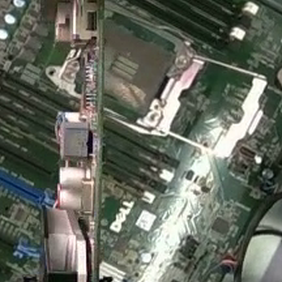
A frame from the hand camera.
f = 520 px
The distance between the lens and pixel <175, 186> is 402 mm.
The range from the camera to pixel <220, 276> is 412 mm.
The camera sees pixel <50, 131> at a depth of 379 mm.
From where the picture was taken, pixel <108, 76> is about 386 mm away.
